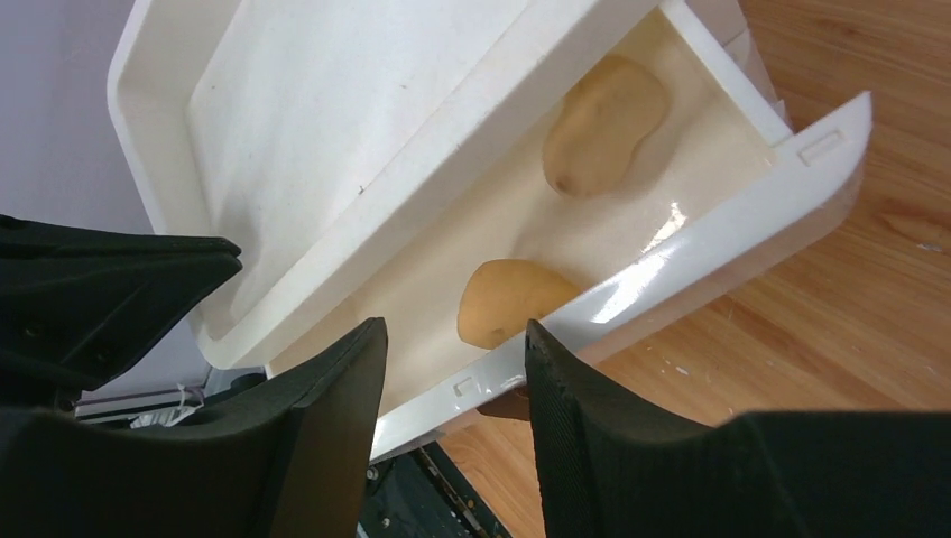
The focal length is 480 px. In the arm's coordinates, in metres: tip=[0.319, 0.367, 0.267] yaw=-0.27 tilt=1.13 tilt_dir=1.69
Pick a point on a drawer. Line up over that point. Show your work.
Drawer: pixel (487, 198)
Going straight down, the gripper lands at: (677, 329)
Error right in the picture ~ -0.047 m
Error up in the picture ~ 0.067 m
Picture right, in the arm's axes = (cos(yaw), sin(yaw)) = (cos(-0.27), sin(-0.27)) = (0.964, -0.267)
Picture up, in the arm's axes = (-sin(yaw), cos(yaw)) = (0.267, 0.964)
Move = error right * picture right + error up * picture up = -0.047 * (0.964, -0.267) + 0.067 * (0.267, 0.964) = (-0.027, 0.077) m
Goal = tip + move = (0.319, 0.367) + (-0.027, 0.077) = (0.292, 0.444) m
Distance to move = sqrt((-0.027)**2 + 0.077**2) = 0.082 m
Lined up already (within 0.02 m)? 0.082 >= 0.02, so no
